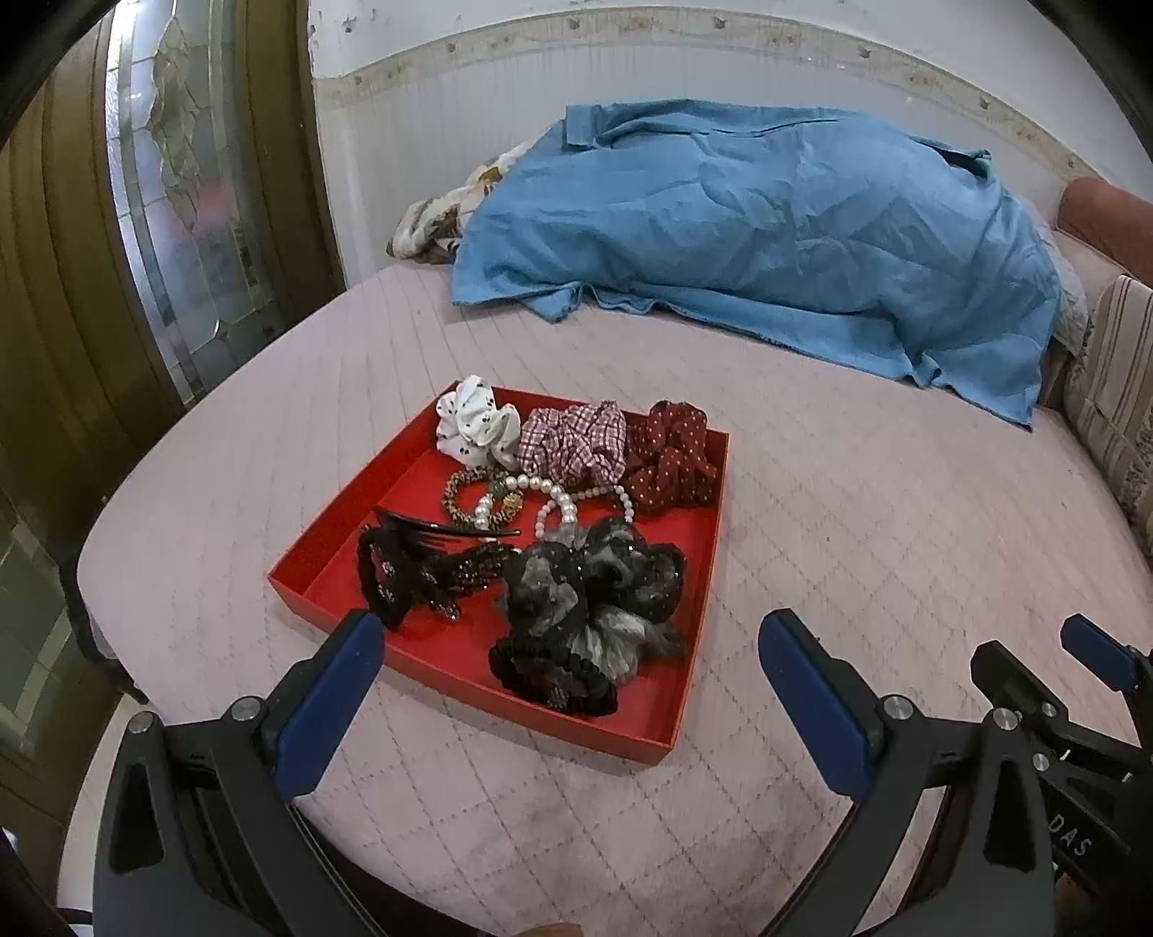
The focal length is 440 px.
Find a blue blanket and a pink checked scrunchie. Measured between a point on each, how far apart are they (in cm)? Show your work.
Blue blanket: pixel (834, 236), depth ≈ 44.0 cm
Pink checked scrunchie: pixel (570, 447), depth ≈ 29.5 cm
Gap across the image ≈ 45.8 cm
Depth gap = 44.0 - 29.5 = 14.5 cm
Distance = √(gap across the image² + depth gap²) = √(45.8² + 14.5²) = 48.0 cm
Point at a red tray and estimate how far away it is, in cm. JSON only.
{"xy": [314, 577], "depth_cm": 24.7}
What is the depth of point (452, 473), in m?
0.327
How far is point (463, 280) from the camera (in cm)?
57.9
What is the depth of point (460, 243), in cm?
61.2
